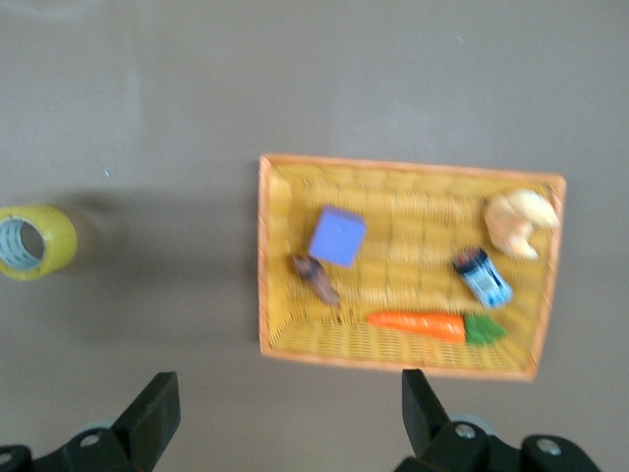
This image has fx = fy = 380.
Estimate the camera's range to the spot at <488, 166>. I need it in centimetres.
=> 53.8 centimetres
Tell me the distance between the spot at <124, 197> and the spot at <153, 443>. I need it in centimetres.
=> 53.0 centimetres
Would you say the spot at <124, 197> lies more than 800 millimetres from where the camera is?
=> no
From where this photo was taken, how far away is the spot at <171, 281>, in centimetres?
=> 59.7 centimetres
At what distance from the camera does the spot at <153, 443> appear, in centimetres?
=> 12.5 centimetres
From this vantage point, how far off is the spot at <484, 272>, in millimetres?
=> 520 millimetres
